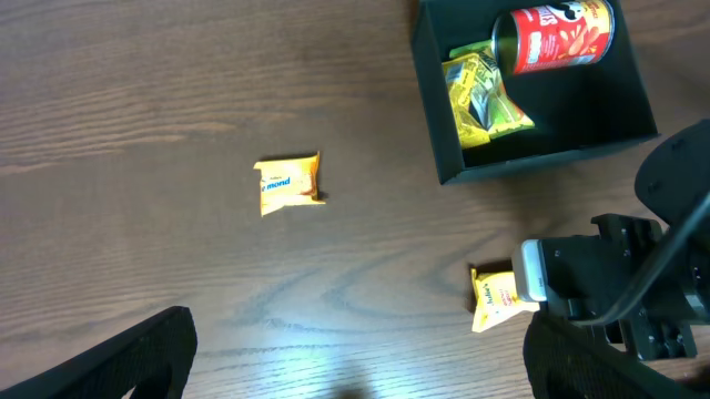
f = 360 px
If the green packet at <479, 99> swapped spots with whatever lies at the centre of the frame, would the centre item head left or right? right
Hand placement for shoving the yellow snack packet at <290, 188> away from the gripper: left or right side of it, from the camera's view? right
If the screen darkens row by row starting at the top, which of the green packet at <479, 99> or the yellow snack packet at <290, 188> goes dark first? the green packet
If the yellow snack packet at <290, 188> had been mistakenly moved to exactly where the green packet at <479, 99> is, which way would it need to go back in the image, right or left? left
